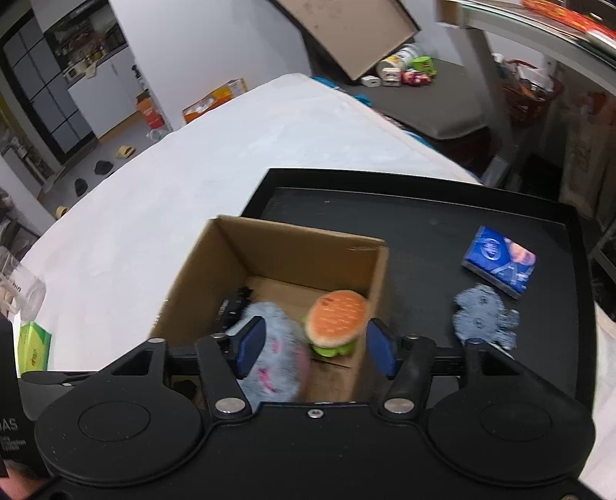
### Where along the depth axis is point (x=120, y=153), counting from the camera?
1.621 m

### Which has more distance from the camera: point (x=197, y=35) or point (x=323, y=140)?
point (x=197, y=35)

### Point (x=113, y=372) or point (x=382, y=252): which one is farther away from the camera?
point (x=382, y=252)

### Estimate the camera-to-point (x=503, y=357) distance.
0.073 m

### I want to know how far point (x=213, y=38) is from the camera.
1.107 m

